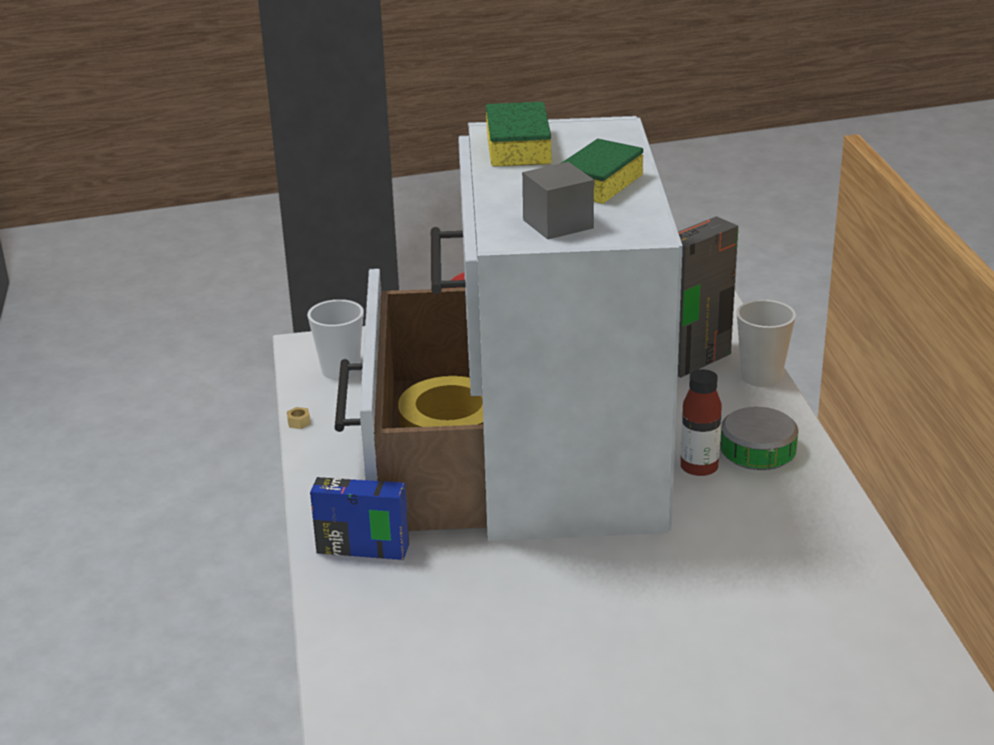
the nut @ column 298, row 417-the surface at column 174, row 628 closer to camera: the nut @ column 298, row 417
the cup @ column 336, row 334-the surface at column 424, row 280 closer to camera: the cup @ column 336, row 334
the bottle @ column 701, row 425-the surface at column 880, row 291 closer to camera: the bottle @ column 701, row 425
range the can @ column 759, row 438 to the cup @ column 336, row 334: 52 cm
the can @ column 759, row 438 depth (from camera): 170 cm
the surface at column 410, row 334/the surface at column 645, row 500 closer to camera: the surface at column 645, row 500
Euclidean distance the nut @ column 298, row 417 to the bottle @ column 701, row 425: 47 cm
